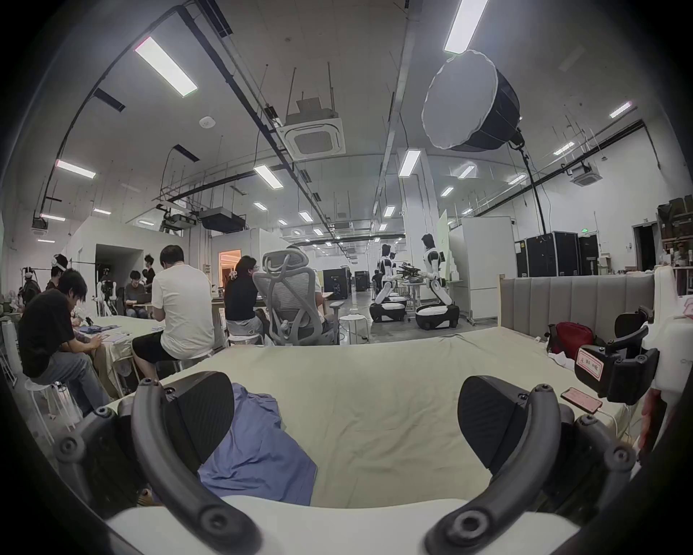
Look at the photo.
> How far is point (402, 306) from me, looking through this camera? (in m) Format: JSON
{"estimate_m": 3.95}
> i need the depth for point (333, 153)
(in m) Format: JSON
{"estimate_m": 3.34}
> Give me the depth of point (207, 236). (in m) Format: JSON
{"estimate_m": 6.57}
